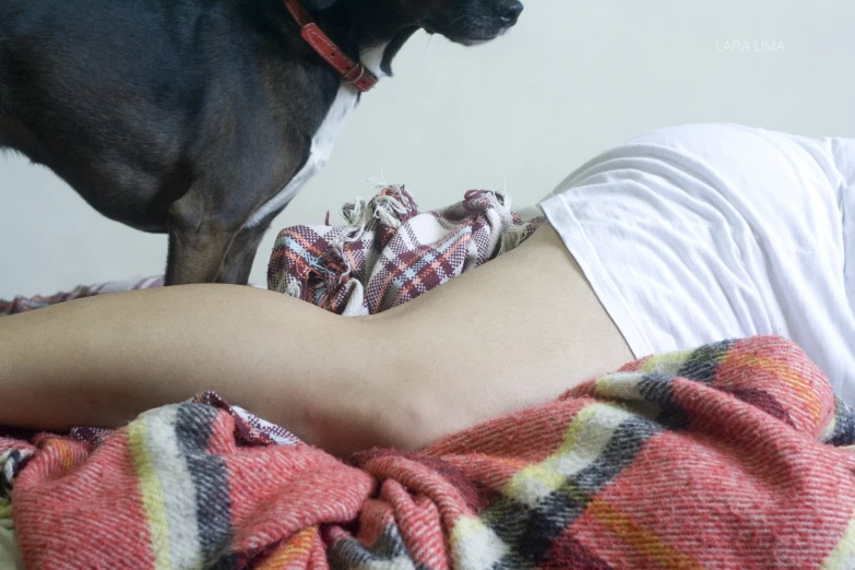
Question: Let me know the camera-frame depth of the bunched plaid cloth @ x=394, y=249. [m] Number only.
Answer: 1.09

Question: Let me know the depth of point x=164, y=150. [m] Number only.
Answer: 1.38

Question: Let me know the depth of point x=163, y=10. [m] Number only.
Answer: 1.35

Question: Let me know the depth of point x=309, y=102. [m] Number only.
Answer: 1.40

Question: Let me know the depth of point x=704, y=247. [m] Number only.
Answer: 0.95

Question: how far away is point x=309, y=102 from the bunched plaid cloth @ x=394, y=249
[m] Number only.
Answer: 0.40

